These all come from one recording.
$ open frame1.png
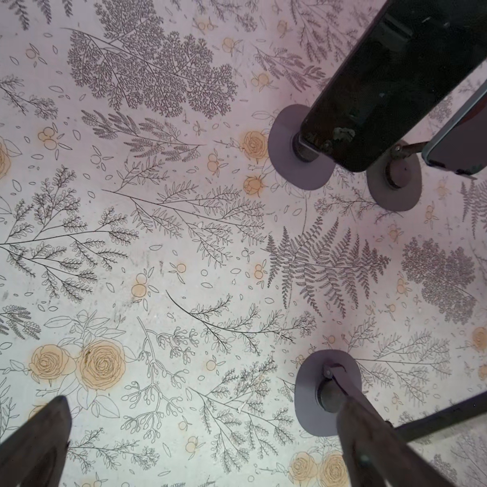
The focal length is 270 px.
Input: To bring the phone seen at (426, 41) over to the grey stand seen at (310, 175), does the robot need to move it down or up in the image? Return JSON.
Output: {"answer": "down"}
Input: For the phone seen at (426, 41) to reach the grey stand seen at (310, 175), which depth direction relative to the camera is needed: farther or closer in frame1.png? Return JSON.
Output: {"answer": "farther"}
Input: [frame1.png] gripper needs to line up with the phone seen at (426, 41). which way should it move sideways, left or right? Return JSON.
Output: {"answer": "right"}
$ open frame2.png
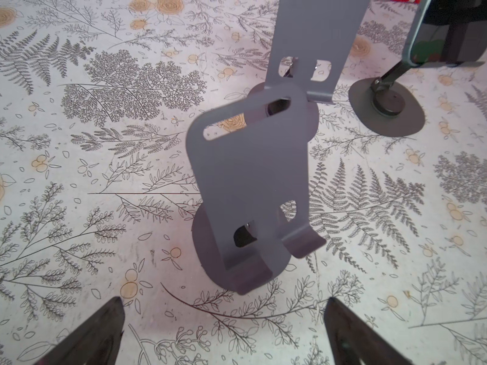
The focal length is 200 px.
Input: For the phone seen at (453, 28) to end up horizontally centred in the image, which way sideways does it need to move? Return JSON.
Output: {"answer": "left"}
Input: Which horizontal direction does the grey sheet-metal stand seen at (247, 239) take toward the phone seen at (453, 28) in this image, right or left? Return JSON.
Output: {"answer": "right"}
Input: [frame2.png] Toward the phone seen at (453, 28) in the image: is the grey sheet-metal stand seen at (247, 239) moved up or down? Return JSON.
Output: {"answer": "up"}
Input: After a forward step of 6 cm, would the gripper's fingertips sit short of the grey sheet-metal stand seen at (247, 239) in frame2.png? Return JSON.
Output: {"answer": false}
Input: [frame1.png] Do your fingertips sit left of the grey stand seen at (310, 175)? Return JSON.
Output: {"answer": true}
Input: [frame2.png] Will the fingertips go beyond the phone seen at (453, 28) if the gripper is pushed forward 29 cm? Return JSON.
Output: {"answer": true}
